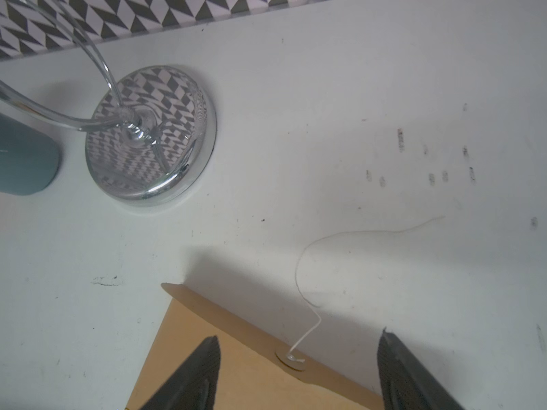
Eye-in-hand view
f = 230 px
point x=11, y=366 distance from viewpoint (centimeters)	23
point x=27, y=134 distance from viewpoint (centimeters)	26
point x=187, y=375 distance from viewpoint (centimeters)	7
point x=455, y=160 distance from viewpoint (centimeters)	19
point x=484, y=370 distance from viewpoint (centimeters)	16
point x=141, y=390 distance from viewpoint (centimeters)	20
